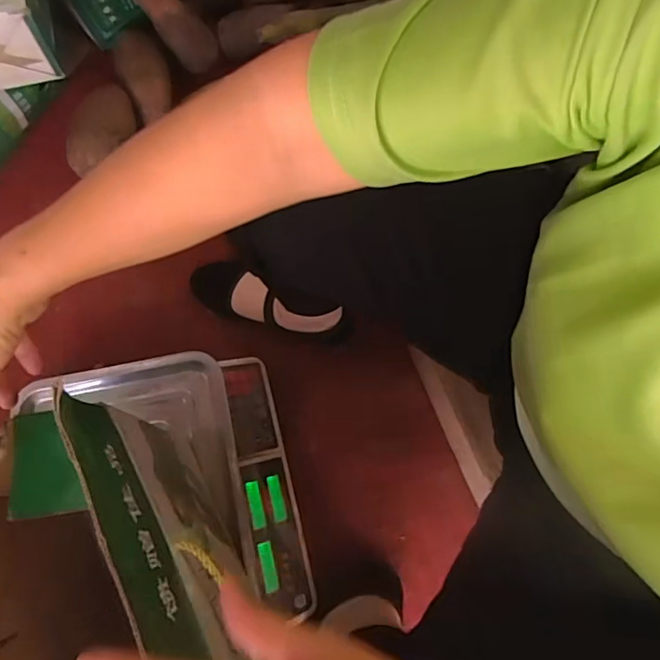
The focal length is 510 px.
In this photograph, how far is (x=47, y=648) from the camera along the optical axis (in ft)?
1.20

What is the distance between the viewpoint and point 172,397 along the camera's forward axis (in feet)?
2.02

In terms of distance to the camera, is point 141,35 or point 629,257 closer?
point 629,257

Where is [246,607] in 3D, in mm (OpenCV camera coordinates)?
(-42, 131, 249)

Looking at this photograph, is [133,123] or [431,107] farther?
[133,123]

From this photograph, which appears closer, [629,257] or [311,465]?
[629,257]

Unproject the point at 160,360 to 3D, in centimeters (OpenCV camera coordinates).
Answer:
(-21.0, 3.5, 60.4)

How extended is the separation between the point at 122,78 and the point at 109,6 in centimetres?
10.2

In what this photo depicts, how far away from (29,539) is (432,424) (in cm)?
54.3

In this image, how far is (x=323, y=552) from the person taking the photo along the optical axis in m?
0.71

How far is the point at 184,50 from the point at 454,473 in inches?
30.12

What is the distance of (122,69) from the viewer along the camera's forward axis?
742mm

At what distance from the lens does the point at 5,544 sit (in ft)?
1.14

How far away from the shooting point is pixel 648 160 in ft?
0.69

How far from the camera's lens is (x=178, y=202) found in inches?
10.39

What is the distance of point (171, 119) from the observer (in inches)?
9.99

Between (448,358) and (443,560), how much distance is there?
14.07 inches

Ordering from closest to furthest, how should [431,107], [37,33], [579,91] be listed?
[579,91]
[431,107]
[37,33]

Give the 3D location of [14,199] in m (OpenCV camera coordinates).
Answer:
(-0.531, -0.220, 0.781)

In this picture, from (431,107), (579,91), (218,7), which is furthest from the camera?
(218,7)

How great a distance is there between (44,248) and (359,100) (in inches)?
7.41

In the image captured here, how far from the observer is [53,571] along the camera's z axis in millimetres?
380

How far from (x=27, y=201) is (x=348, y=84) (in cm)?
78.6
